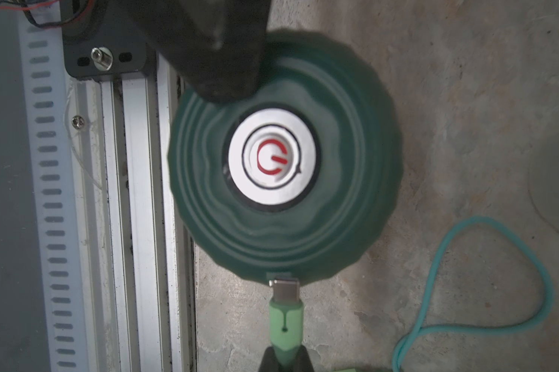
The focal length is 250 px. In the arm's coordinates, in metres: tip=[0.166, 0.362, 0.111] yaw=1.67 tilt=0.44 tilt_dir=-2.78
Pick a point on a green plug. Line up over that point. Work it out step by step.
Green plug: pixel (286, 317)
Where the gripper would land: (300, 280)
Gap right in the image ≈ 0.002 m
Gap up in the image ≈ 0.021 m, ignoring height (the point only appears below the landing spot because of the viewpoint)
Image right, in the arm's axes = (cos(yaw), sin(yaw)) = (cos(1.67), sin(1.67)) = (-0.099, 0.995)
Image up, in the arm's axes = (-sin(yaw), cos(yaw)) = (-0.995, -0.099)
Move = gap right · image right + gap up · image up = 0.002 · (-0.099, 0.995) + 0.021 · (-0.995, -0.099) = (-0.021, 0.000) m
Goal = tip + move = (0.166, 0.362) + (-0.021, 0.000) = (0.145, 0.362) m
Distance to move = √((-0.021)² + 0.000²) = 0.021 m
Already lined up (within 0.02 m)? 0.021 ≥ 0.02, so no
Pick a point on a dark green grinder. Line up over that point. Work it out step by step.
Dark green grinder: pixel (285, 228)
Where the gripper would land: (300, 280)
Gap right in the image ≈ 0.002 m
Gap up in the image ≈ 0.047 m
Image right, in the arm's axes = (cos(yaw), sin(yaw)) = (cos(1.67), sin(1.67)) = (-0.099, 0.995)
Image up, in the arm's axes = (-sin(yaw), cos(yaw)) = (-0.995, -0.099)
Move = gap right · image right + gap up · image up = 0.002 · (-0.099, 0.995) + 0.047 · (-0.995, -0.099) = (-0.047, -0.003) m
Goal = tip + move = (0.166, 0.362) + (-0.047, -0.003) = (0.119, 0.359) m
Distance to move = √((-0.047)² + (-0.003)²) = 0.047 m
Already lined up (within 0.02 m)? 0.047 ≥ 0.02, so no
